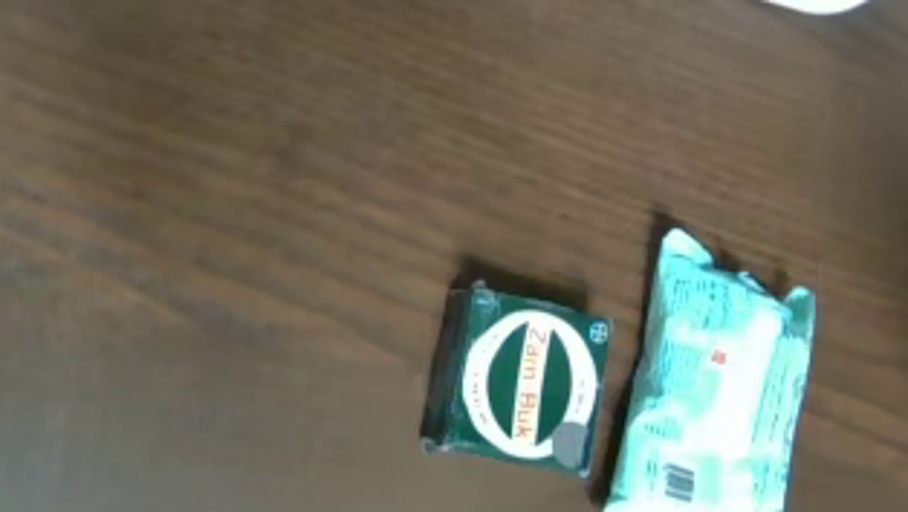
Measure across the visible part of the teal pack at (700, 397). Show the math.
Real size ≈ 6.8 cm
Edges: (634, 383), (795, 419)
Apparent size = sqrt((795 - 634)^2 + (419 - 383)^2) = 165 px
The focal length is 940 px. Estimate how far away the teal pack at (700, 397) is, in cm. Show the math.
Depth = focal length * real size / apparent size = 940 * 6.8 / 165 = 38.7 cm
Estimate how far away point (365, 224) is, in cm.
37.1
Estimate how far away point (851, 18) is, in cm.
44.4
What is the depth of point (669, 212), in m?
0.409
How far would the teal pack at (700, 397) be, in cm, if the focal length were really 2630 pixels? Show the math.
Depth = focal length * real size / apparent size = 2630 * 6.8 / 165 = 108.4 cm
